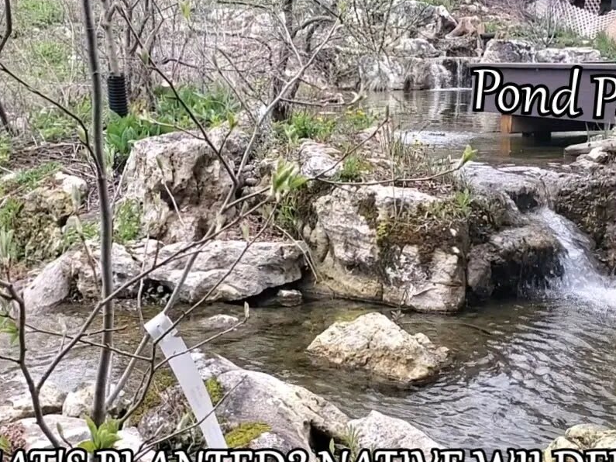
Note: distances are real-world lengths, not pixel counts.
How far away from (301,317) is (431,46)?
12.2 m

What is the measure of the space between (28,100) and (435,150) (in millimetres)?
4605

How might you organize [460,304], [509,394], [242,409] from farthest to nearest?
[460,304], [509,394], [242,409]

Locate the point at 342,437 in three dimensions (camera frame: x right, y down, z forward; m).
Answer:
(0.13, 0.77, 2.83)

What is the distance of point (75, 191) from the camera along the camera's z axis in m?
1.66

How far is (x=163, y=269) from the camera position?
5538mm

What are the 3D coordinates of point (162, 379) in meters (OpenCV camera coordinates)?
(-0.53, 0.54, 2.77)

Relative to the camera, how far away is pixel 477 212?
246 inches

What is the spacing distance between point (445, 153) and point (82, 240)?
22.9ft

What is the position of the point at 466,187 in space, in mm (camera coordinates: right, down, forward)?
(1297, -353, 6269)

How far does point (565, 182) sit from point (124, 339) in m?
4.06

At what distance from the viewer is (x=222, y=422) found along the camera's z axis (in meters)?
2.40

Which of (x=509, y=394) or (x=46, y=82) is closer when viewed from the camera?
(x=509, y=394)

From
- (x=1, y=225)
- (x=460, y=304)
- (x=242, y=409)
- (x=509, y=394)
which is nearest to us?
(x=242, y=409)

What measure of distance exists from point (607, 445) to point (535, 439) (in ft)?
3.19

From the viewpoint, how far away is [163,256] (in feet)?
20.3

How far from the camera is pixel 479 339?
5.18 metres

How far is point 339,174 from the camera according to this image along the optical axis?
616cm

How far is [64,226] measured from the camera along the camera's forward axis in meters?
6.79

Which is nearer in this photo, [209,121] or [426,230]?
[426,230]

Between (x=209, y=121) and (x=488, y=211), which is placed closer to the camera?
(x=488, y=211)

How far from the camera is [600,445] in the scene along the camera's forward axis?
9.54 feet

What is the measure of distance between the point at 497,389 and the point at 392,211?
2.01 meters
